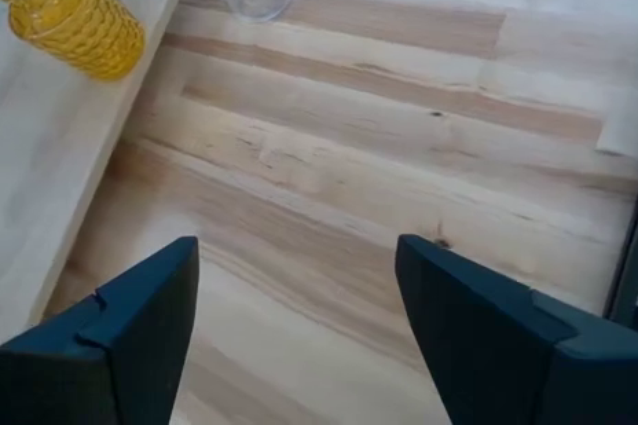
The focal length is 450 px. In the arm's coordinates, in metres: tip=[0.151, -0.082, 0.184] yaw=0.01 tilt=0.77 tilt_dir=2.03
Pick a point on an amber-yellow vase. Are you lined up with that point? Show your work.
Amber-yellow vase: pixel (70, 18)
Going straight down, the gripper lands at: (398, 297)
Offset right in the picture ≈ -0.183 m
Offset up in the picture ≈ 0.178 m
Picture right, in the arm's axes = (cos(yaw), sin(yaw)) = (cos(0.01), sin(0.01)) = (1.000, 0.010)
Picture up, in the arm's axes = (-sin(yaw), cos(yaw)) = (-0.010, 1.000)
Move = offset right × picture right + offset up × picture up = -0.183 × (1.000, 0.010) + 0.178 × (-0.010, 1.000) = (-0.185, 0.176) m
Goal = tip + move = (0.151, -0.082) + (-0.185, 0.176) = (-0.034, 0.094) m
Length of the move = √((-0.185)² + 0.176²) = 0.255 m
Lined up (within 0.02 m)? 0.255 ≥ 0.02, so no
